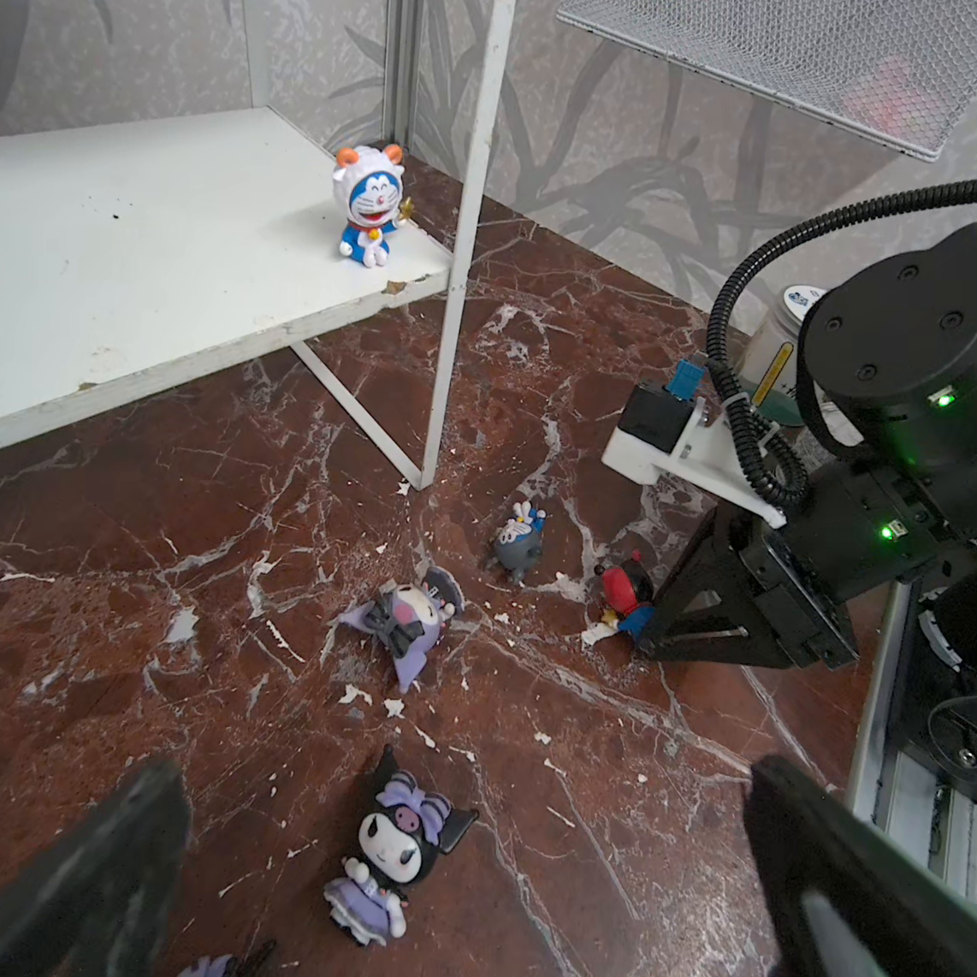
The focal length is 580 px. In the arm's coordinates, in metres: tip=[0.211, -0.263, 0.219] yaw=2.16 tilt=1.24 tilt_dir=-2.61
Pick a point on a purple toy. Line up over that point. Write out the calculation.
Purple toy: pixel (415, 826)
Going straight down, the gripper lands at: (382, 956)
Gap right in the picture ≈ 0.010 m
Gap up in the picture ≈ 0.040 m
Picture right, in the arm's axes = (cos(yaw), sin(yaw)) = (cos(2.16), sin(2.16)) = (-0.556, 0.831)
Picture up, in the arm's axes = (-sin(yaw), cos(yaw)) = (-0.831, -0.556)
Move = gap right × picture right + gap up × picture up = 0.010 × (-0.556, 0.831) + 0.040 × (-0.831, -0.556) = (-0.039, -0.014) m
New position = tip + move = (0.211, -0.263) + (-0.039, -0.014) = (0.172, -0.277) m
Distance to move = √((-0.039)² + (-0.014)²) = 0.041 m
Lined up before the move (within 0.02 m)? 0.041 ≥ 0.02, so no
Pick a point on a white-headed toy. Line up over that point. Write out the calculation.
White-headed toy: pixel (370, 170)
Going straight down, the gripper lands at: (382, 956)
Gap right in the picture ≈ -0.039 m
Gap up in the picture ≈ 0.228 m
Picture right, in the arm's axes = (cos(yaw), sin(yaw)) = (cos(2.16), sin(2.16)) = (-0.556, 0.831)
Picture up, in the arm's axes = (-sin(yaw), cos(yaw)) = (-0.831, -0.556)
Move = gap right × picture right + gap up × picture up = -0.039 × (-0.556, 0.831) + 0.228 × (-0.831, -0.556) = (-0.168, -0.159) m
New position = tip + move = (0.211, -0.263) + (-0.168, -0.159) = (0.043, -0.422) m
Distance to move = √((-0.168)² + (-0.159)²) = 0.231 m
Lined up before the move (within 0.02 m)? 0.231 ≥ 0.02, so no
